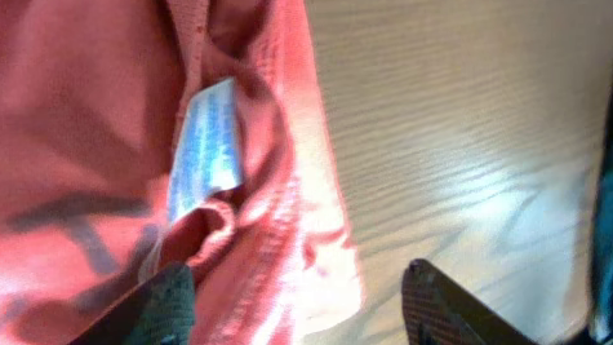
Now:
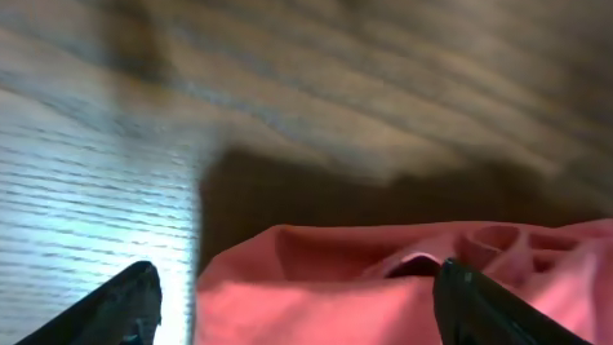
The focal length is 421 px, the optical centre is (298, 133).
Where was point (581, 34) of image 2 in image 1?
out of view
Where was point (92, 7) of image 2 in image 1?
out of view
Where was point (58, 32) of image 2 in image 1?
out of view
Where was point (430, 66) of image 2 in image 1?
out of view
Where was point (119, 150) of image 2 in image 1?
out of view
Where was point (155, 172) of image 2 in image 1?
out of view
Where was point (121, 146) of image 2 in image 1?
out of view
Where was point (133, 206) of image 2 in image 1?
out of view
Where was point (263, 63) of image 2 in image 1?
out of view
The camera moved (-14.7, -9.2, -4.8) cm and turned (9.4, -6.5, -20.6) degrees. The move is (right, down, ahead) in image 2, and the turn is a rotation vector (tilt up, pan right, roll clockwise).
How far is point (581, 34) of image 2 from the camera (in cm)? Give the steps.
Match in image 1: out of view, so can't triangulate
Depth by eye ≈ 18.1 cm
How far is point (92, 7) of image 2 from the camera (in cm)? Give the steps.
Match in image 1: out of view, so can't triangulate
Depth by eye ≈ 12.4 cm
